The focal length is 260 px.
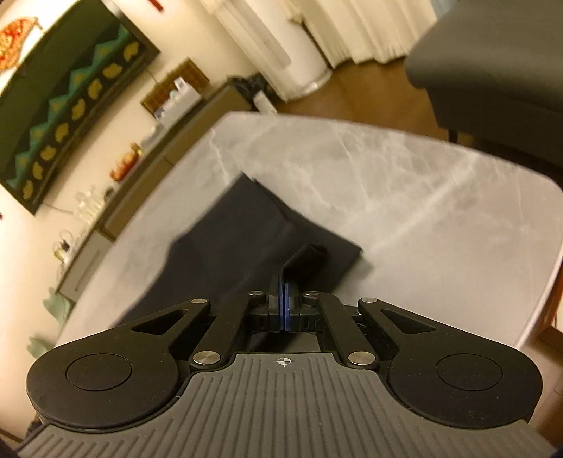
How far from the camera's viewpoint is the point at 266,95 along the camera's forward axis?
186.6 centimetres

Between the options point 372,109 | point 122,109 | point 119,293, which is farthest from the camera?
point 122,109

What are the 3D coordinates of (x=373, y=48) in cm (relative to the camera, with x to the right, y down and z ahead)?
(55.3, -114.9, 135.0)

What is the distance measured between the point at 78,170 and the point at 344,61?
2.198 meters

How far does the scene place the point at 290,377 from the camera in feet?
0.172

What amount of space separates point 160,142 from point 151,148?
6.9cm

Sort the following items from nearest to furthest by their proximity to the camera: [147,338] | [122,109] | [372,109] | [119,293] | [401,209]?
[147,338] → [401,209] → [119,293] → [372,109] → [122,109]

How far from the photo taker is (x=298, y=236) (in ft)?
0.635

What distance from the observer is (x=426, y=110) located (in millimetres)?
947

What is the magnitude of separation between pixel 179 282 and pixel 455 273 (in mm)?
272

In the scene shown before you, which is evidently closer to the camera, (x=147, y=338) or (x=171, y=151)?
(x=147, y=338)

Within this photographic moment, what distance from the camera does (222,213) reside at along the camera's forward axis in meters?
0.311

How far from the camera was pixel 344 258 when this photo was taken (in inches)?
6.79

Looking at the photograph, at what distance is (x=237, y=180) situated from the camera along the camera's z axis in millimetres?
342

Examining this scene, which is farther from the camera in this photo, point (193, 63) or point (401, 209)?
point (193, 63)

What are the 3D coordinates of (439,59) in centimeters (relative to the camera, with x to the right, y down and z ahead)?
(35.2, -38.6, 44.0)

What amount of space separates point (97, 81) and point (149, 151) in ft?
2.236

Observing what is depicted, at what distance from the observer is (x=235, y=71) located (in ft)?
5.995

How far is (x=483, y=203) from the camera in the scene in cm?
14.3

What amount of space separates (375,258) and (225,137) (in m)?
0.435

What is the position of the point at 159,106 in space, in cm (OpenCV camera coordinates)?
(-92.3, -85.9, 158.0)

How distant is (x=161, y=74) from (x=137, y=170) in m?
0.798

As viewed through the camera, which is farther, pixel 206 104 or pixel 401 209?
pixel 206 104
